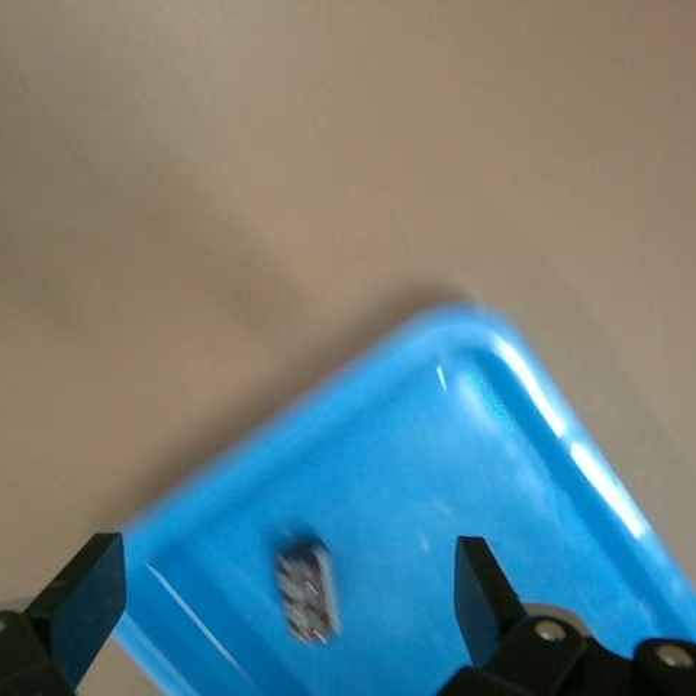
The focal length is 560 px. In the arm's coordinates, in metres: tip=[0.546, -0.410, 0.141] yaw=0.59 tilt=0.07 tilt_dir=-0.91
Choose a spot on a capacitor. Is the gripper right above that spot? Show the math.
Capacitor: at (306, 589)
Spot straight below the gripper: (302, 446)
Gap right in the picture ≈ -0.001 m
Gap up in the picture ≈ -0.092 m
Picture right, in the arm's axes = (cos(yaw), sin(yaw)) = (cos(0.59), sin(0.59)) = (0.831, 0.556)
Picture up, in the arm's axes = (-sin(yaw), cos(yaw)) = (-0.556, 0.831)
Move = gap right * picture right + gap up * picture up = -0.001 * (0.831, 0.556) + (-0.092) * (-0.556, 0.831) = (0.050, -0.077) m
Goal = tip + move = (0.546, -0.410) + (0.050, -0.077) = (0.596, -0.487) m
Distance to move = sqrt(0.050^2 + (-0.077)^2) = 0.092 m
Lined up (within 0.02 m)? 0.092 >= 0.02, so no
